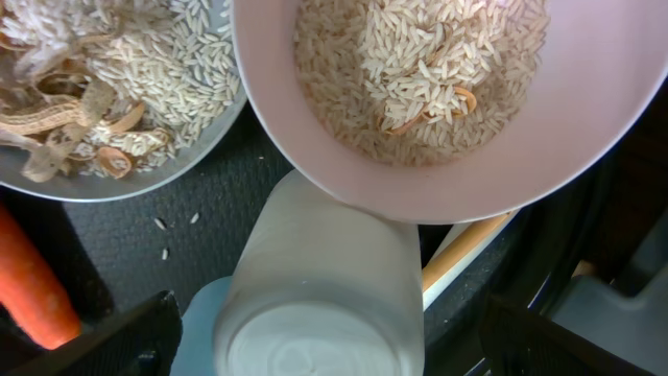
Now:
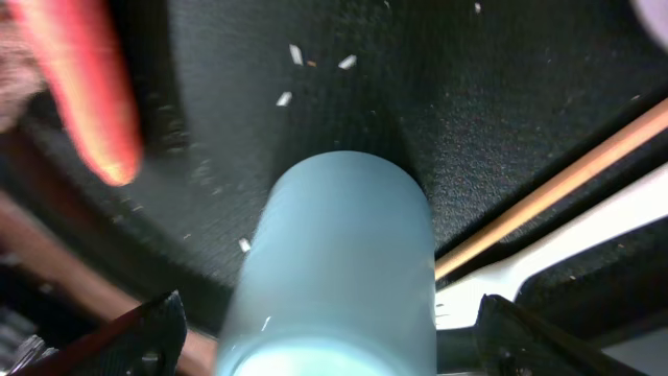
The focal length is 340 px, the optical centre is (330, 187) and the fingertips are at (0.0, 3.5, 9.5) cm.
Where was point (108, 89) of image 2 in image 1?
[35, 291]
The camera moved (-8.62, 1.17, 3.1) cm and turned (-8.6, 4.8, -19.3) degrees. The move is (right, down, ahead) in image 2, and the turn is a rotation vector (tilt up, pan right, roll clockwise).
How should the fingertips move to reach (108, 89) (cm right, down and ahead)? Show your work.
Match in image 1: (35, 291)
Lens distortion: small
Corrected for the turn = (35, 291) rotated by (8.6, -4.8, 19.3) degrees = (-25, 130)
Parallax in x = -25 − 108 = -133 px
Pixels from centre = -25 − 330 = -355 px
Depth = (focal length × move right − pixels from centre × move ahead) ÷ parallax = (340 × (-8.62) − (-355) × 3.1) ÷ (-133) = (-2930.8 − (-1100.5)) ÷ (-133) = -1830.3 ÷ (-133) = 13.8 cm
Right of the camera ≈ -9.2 cm
Down from the camera ≈ -4.0 cm
From the fingertips = (right, down, depth) − fingertips = (-9.2, -4.0, 13.8) − (0.0, 3.5, 9.5) = (-9.2, -7.5, 4.3) cm
Is that point where the fingertips would close? no
